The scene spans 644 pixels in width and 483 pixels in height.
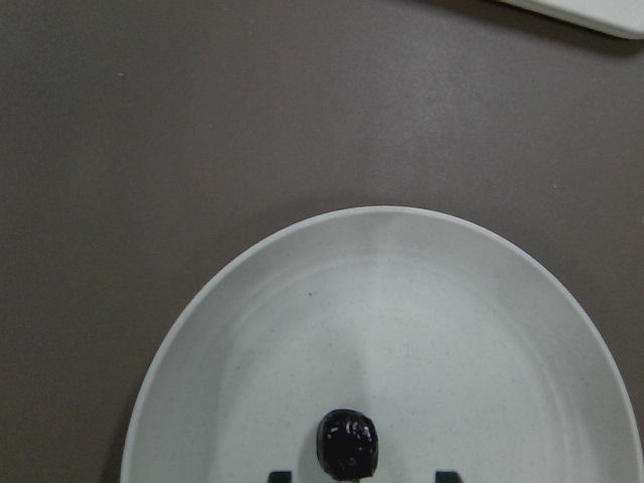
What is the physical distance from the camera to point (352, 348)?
0.668 ft

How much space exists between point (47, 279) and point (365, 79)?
0.581ft

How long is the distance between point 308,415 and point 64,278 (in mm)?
117

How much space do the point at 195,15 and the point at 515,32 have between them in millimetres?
178

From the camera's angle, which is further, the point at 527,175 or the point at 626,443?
the point at 527,175

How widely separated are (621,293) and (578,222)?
0.041 metres

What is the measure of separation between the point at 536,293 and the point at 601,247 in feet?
0.211

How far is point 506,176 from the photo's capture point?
242 mm

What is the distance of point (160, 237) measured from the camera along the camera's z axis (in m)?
0.207

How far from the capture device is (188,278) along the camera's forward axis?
0.670 ft

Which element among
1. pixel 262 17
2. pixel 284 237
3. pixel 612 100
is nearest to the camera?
pixel 284 237

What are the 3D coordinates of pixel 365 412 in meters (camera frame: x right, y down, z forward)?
(0.018, 0.073, 0.198)

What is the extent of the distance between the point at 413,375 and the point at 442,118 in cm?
13.2

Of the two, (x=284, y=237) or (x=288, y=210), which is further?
(x=288, y=210)

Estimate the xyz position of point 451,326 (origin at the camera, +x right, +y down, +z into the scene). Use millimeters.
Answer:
(58, 39, 212)

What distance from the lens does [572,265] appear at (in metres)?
0.235

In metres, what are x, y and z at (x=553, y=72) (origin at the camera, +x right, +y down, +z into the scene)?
(0.131, -0.095, 0.263)

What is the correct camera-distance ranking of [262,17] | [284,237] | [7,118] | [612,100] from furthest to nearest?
[612,100] > [262,17] > [7,118] > [284,237]

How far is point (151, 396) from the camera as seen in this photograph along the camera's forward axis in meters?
0.167

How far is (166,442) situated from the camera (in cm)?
17.2

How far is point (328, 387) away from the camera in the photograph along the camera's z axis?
0.198 meters

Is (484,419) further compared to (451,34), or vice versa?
(451,34)

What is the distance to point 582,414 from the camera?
0.662 ft
